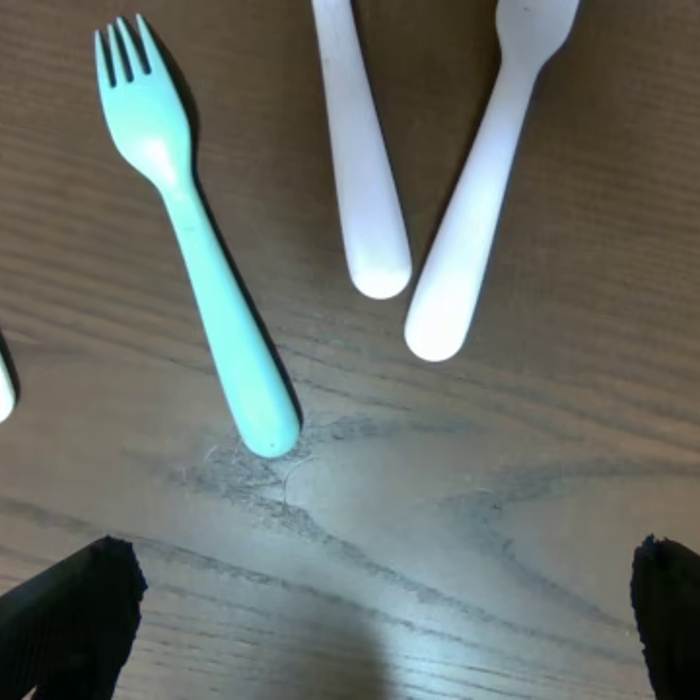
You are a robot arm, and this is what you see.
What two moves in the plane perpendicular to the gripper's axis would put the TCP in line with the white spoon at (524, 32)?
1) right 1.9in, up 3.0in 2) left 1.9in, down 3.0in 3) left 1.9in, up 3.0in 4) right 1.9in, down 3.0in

1

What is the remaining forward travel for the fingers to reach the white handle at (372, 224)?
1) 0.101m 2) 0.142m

2

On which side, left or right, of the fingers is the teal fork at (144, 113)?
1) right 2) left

2

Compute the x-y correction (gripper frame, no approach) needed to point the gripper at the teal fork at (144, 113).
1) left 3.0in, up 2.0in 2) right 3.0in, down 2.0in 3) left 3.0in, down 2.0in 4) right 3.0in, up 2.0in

1

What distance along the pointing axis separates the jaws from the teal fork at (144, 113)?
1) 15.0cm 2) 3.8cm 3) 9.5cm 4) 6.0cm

1

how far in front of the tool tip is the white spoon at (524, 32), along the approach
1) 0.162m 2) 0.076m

1

